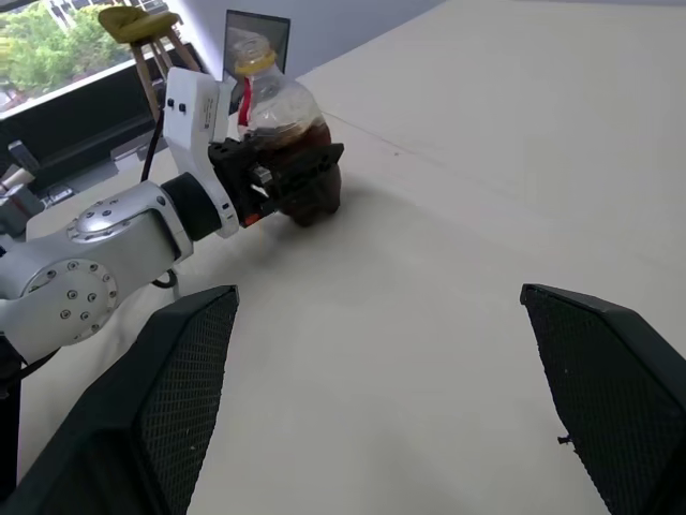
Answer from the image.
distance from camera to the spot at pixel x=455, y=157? about 39.7 centimetres
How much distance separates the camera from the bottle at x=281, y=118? about 32.0 centimetres
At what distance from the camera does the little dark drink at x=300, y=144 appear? about 33.0 centimetres
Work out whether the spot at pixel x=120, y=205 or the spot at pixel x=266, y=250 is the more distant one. the spot at pixel x=266, y=250
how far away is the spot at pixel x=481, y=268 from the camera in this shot about 29.1 centimetres
